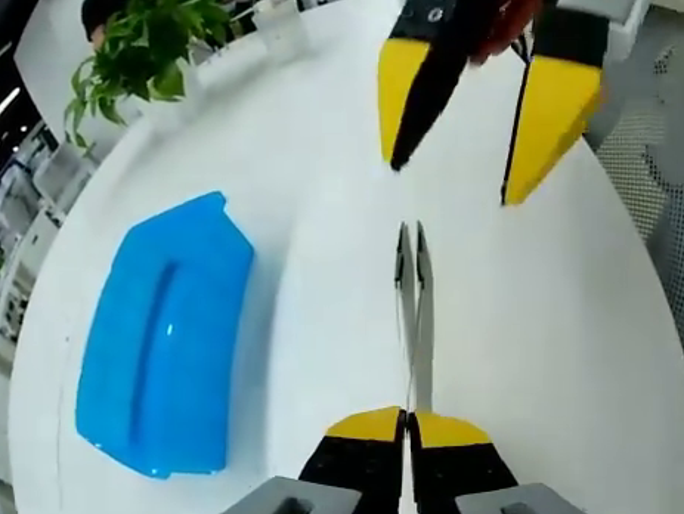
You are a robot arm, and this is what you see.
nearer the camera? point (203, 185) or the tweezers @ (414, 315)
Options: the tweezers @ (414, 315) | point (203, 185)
the tweezers @ (414, 315)
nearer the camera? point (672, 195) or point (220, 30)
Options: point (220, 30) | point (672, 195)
point (672, 195)
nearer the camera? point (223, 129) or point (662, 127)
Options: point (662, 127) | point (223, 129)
point (662, 127)
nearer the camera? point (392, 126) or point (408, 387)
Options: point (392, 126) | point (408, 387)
point (392, 126)
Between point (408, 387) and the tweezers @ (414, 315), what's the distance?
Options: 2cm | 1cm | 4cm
4cm
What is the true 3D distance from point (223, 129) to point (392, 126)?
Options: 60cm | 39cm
39cm
